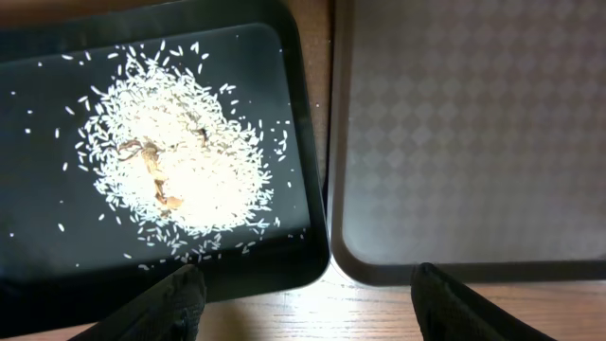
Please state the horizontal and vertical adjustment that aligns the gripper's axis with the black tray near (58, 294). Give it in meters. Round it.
It's 0.20 meters to the left and 0.12 meters down.
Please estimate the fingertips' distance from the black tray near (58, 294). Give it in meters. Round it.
The black tray near (58, 294) is 0.25 meters away.
